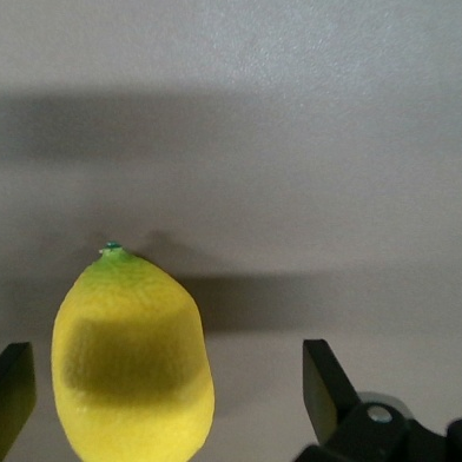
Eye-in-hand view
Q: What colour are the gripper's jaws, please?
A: The gripper's jaws are black.
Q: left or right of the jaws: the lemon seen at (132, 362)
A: Left.
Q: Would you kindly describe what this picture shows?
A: A lemon lies on a plain surface crossed by shadows, with parts of a gripper visible on either side of it.
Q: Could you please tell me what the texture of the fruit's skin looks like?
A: Slightly bumpy and dimpled
